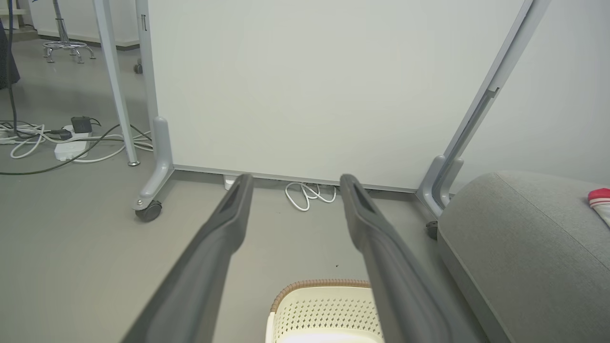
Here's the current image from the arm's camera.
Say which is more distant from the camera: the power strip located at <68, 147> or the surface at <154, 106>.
The power strip located at <68, 147> is deeper.
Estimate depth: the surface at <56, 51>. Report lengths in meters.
I'd say 1.881 meters.
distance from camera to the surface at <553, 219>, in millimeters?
That's 421 millimeters.
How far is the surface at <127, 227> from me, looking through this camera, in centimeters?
63.0 centimeters, roughly.
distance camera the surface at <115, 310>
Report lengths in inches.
Estimated at 18.0 inches.
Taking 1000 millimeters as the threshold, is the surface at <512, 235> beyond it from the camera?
No.
